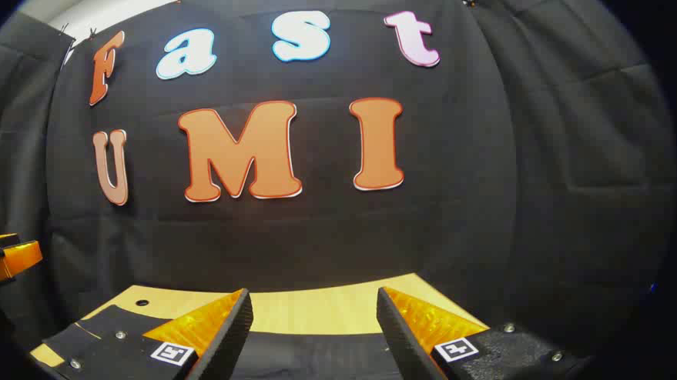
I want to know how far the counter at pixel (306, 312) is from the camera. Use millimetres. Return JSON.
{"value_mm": 638}
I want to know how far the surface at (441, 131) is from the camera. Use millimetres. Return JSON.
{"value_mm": 822}
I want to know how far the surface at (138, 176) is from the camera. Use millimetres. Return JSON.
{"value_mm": 614}
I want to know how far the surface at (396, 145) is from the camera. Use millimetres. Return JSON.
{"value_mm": 787}
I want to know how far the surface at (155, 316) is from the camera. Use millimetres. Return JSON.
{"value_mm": 493}
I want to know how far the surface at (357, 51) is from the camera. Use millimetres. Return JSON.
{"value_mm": 711}
